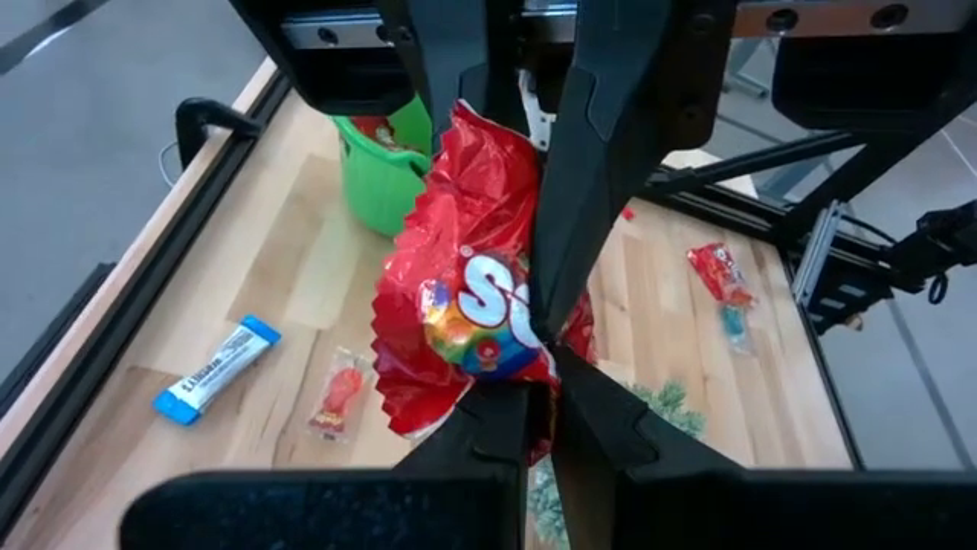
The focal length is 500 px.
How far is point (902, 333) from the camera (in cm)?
230.0
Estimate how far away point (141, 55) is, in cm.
169.4
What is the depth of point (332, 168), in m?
0.54
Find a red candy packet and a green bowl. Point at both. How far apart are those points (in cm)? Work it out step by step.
Red candy packet: at (455, 338), depth ~ 8.1 cm
Green bowl: at (382, 181), depth ~ 42.5 cm
Difference in the image plane ~ 13.0 cm
Depth difference = 42.5 - 8.1 = 34.4 cm
Distance = sqrt(difference in the image plane**2 + depth difference**2) = sqrt(13.0**2 + 34.4**2) = 36.8 cm
